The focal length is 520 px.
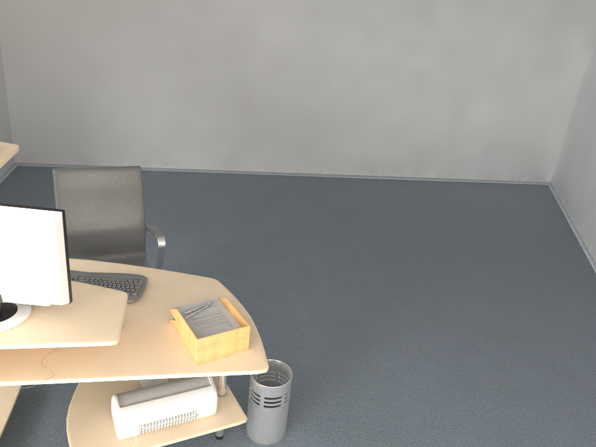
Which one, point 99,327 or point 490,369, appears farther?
point 490,369

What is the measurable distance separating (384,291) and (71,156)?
4.04m

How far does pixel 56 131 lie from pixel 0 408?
4.11 m

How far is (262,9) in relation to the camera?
572 cm

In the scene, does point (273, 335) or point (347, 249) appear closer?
point (273, 335)

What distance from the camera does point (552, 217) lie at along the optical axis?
20.0 ft

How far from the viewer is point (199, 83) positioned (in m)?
5.92

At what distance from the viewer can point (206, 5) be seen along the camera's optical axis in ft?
18.4

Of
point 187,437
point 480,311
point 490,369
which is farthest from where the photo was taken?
point 480,311

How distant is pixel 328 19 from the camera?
590cm

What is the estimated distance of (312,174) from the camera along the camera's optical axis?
6.62m

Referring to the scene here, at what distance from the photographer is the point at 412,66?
20.7 feet

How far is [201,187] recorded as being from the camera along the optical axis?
585cm

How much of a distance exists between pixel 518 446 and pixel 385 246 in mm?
2380

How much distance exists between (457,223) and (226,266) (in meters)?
2.73

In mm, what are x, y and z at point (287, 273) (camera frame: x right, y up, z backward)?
(-83, -412, -4221)

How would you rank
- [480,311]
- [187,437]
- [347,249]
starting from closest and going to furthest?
[187,437] < [480,311] < [347,249]

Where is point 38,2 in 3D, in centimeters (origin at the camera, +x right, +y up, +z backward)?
(-267, 227, -530)

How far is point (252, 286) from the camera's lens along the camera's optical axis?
13.1 feet

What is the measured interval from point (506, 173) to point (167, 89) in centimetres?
465

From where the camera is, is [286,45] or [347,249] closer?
[347,249]

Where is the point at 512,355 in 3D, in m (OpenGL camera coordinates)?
(1.45, -0.89, -3.50)

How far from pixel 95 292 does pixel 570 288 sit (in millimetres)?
3985
